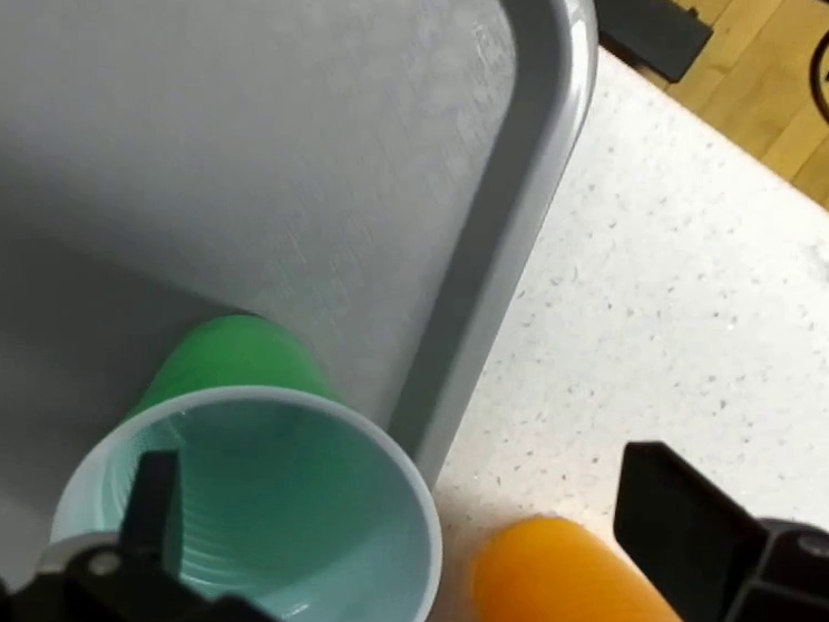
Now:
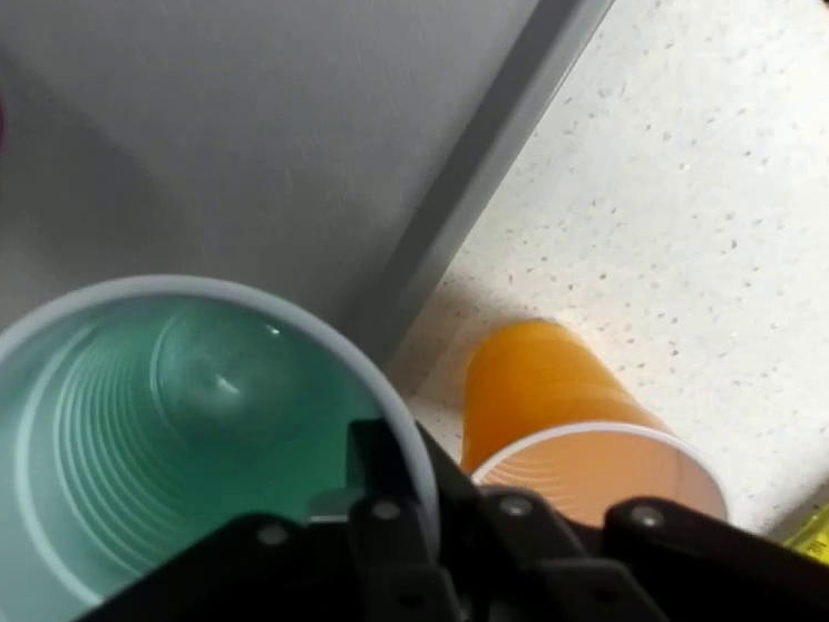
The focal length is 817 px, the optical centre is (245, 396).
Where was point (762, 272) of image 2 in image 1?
[758, 426]
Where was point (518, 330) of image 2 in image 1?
[519, 533]
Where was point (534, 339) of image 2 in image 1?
[544, 545]
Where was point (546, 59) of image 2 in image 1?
[490, 259]
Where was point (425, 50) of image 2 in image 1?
[360, 271]
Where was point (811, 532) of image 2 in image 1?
out of view
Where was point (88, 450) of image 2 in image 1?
out of view
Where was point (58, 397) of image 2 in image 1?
out of view
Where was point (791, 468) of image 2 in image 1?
out of view
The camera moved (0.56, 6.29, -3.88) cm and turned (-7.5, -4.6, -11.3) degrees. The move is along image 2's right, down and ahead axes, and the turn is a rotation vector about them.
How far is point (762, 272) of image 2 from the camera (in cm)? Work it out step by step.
Same point in image 1: (758, 426)
Lens distortion: small
Without the rotation = (758, 426) rotated by (7.5, 4.6, 11.3) degrees = (845, 430)
Shift in y = 430 - 272 = 158 px
Pixels from centre = 430 - 396 = 34 px
Depth = (focal length * move down - pixels from centre * move ahead) / shift = (817 * 6.29 - 34 * (-3.88)) / 158 = (5138.93 - (-131.92)) / 158 = 5270.85 / 158 = 33.4 cm
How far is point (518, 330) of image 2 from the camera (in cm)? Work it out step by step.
Same point in image 1: (519, 533)
Lens distortion: small
Without the rotation = (519, 533) rotated by (7.5, 4.6, 11.3) degrees = (566, 486)
Shift in y = 486 - 330 = 156 px
Pixels from centre = 486 - 396 = 90 px
Depth = (focal length * move down - pixels from centre * move ahead) / shift = (817 * 6.29 - 90 * (-3.88)) / 156 = (5138.93 - (-349.2)) / 156 = 5488.13 / 156 = 35.2 cm
